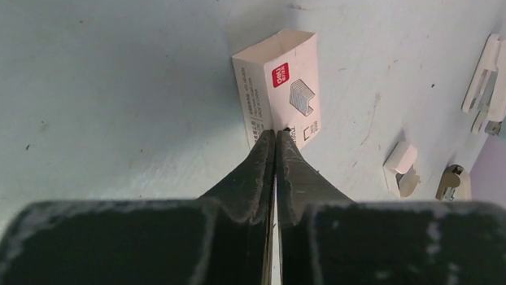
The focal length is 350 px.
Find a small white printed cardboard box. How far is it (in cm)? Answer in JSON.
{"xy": [275, 65], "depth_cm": 13.0}
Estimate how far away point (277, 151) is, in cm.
12.1
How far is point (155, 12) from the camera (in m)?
0.107
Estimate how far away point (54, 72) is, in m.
0.092
